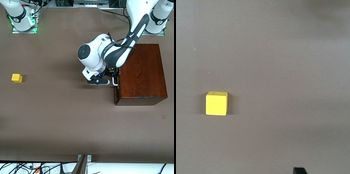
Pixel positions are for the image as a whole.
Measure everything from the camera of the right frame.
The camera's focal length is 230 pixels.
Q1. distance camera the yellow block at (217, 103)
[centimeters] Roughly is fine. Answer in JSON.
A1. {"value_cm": 54}

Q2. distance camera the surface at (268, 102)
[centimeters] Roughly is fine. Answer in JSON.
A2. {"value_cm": 60}

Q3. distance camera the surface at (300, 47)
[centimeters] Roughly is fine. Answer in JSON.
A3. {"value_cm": 58}

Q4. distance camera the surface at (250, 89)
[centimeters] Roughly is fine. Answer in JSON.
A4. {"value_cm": 59}

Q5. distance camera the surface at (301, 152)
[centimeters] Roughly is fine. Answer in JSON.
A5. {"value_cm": 63}

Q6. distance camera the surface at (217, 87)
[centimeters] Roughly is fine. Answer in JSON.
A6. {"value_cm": 58}

